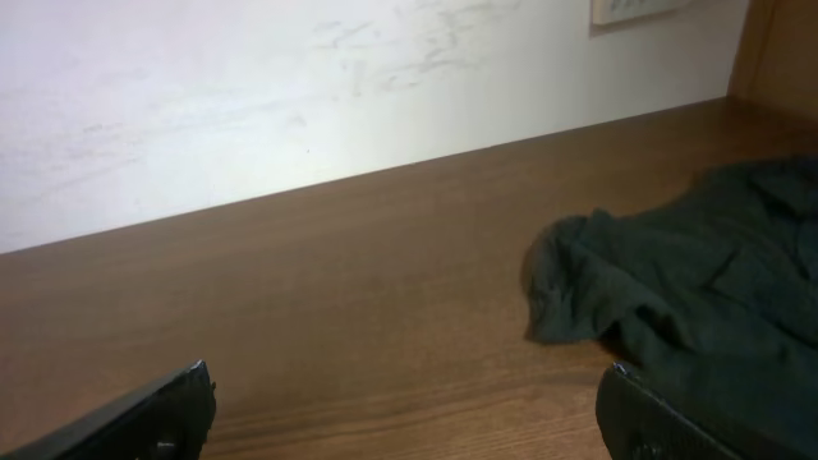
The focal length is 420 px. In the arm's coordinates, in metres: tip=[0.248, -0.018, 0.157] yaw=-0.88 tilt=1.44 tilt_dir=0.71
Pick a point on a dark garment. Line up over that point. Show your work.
Dark garment: pixel (683, 280)
Going straight down, the gripper lands: below the image
Error right in the image ≈ 0.193 m
Error up in the image ≈ 0.194 m
Image right, in the arm's axes = (cos(yaw), sin(yaw)) = (cos(-0.88), sin(-0.88)) = (0.637, -0.771)
Image up, in the arm's axes = (-sin(yaw), cos(yaw)) = (0.771, 0.637)
Move = error right × image right + error up × image up = 0.193 × (0.637, -0.771) + 0.194 × (0.771, 0.637) = (0.273, -0.025) m
Goal = tip + move = (0.248, -0.018) + (0.273, -0.025) = (0.521, -0.043) m
Length of the move = √(0.273² + (-0.025)²) = 0.274 m
Already lined up (within 0.02 m)? 0.274 ≥ 0.02, so no
